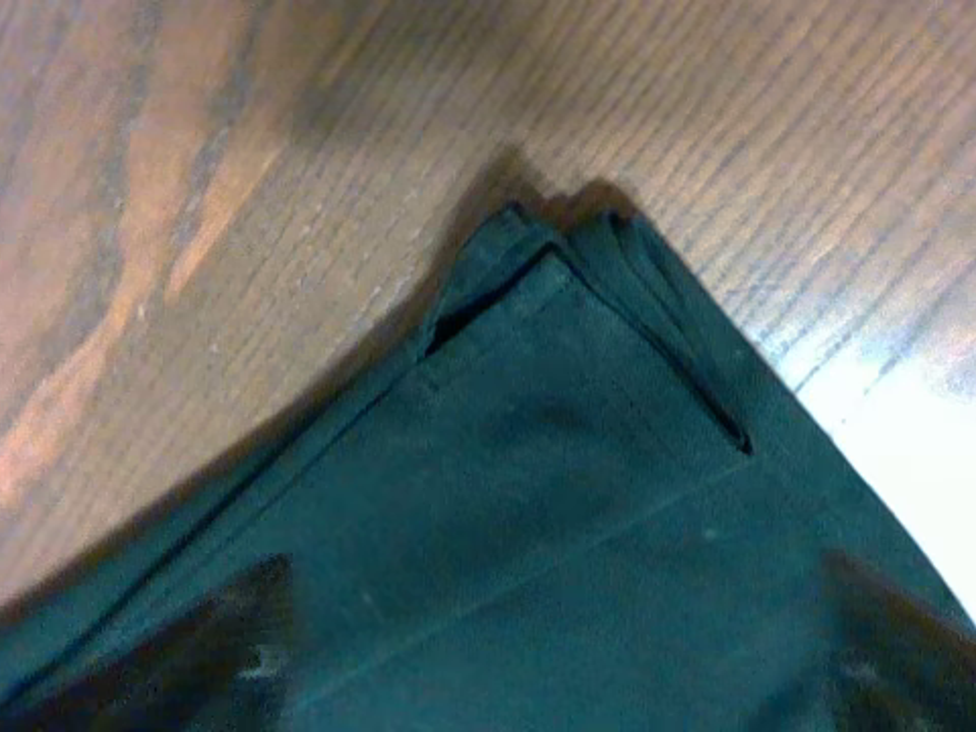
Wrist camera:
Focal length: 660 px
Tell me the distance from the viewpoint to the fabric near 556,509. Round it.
roughly 0.19 m

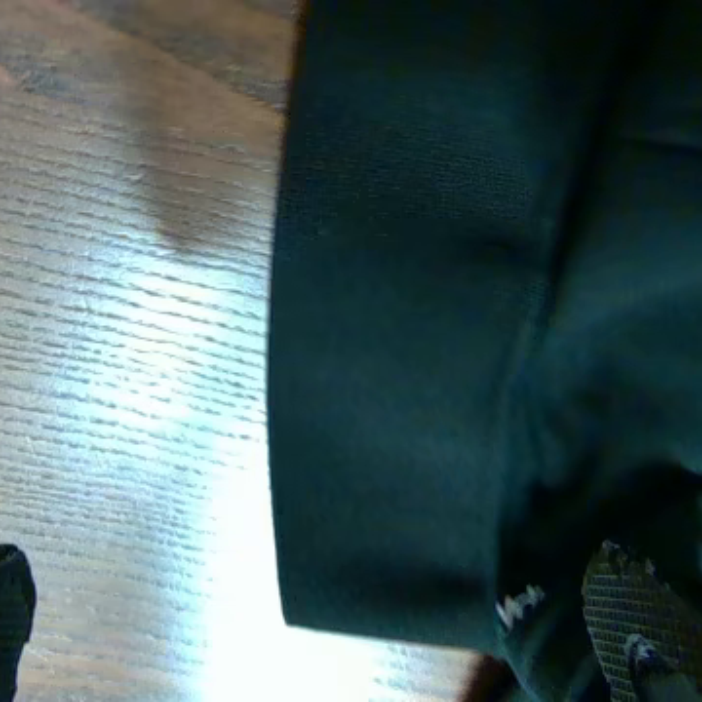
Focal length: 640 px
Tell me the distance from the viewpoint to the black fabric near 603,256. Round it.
roughly 0.15 m

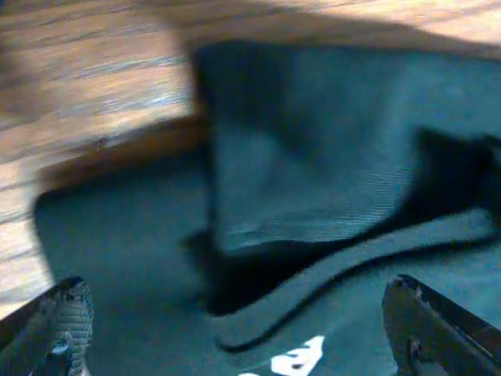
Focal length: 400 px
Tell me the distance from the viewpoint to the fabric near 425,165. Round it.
roughly 0.15 m

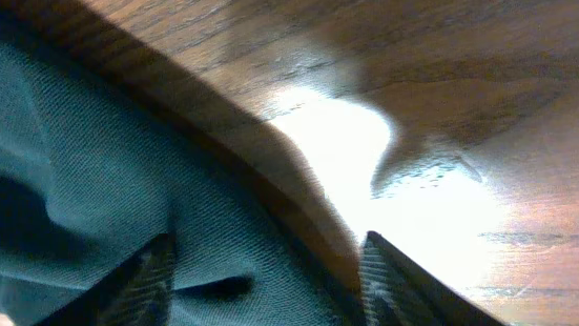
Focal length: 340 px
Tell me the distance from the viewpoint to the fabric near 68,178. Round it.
roughly 0.11 m

